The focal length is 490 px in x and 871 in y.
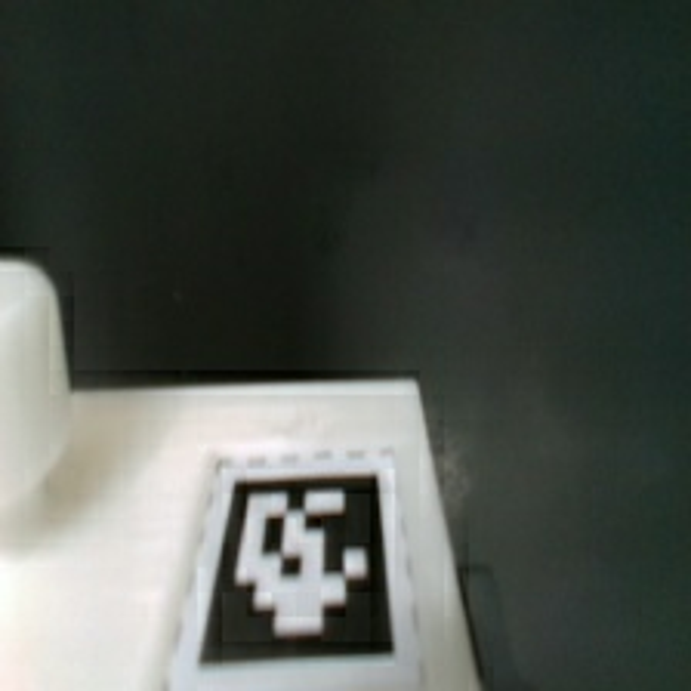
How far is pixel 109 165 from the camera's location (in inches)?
4.70

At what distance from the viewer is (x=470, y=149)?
0.122m

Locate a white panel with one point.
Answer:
(124, 495)

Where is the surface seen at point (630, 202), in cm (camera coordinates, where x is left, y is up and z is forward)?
(-7.3, 2.0, 12.7)

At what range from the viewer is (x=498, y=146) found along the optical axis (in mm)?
122

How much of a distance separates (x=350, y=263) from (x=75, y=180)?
0.069 meters

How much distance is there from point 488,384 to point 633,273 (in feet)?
0.136

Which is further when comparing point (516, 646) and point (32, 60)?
point (516, 646)

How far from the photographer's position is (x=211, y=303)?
0.128 metres

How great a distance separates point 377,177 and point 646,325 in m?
0.079

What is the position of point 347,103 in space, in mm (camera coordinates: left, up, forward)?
(1, 32, 118)

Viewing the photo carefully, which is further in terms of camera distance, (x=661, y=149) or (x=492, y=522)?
(x=492, y=522)

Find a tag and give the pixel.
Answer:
(300, 566)

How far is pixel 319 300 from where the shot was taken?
130 mm

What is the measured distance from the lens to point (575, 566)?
0.153 metres

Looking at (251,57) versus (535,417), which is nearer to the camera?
(251,57)

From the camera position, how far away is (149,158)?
11.9 centimetres

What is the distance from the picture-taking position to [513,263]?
0.425 feet

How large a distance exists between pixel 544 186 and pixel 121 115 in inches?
4.13

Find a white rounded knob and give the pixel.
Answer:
[20,371]
